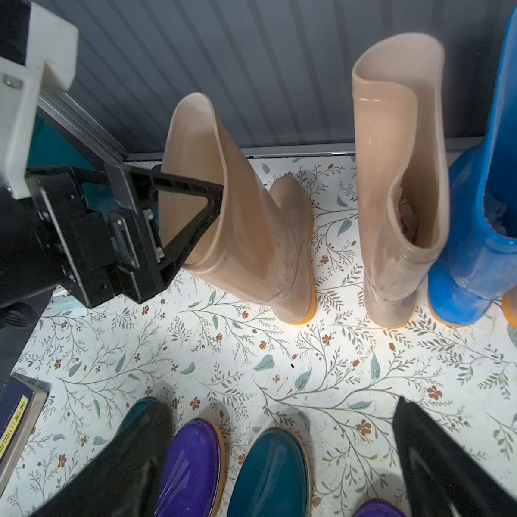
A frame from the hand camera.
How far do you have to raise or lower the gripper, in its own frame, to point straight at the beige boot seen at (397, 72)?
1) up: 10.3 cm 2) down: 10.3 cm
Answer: 1
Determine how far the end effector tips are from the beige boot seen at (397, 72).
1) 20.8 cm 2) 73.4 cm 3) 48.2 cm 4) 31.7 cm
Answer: 1
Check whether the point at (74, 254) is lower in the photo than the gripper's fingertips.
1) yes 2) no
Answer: 2
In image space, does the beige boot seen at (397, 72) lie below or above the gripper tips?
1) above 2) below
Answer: 1
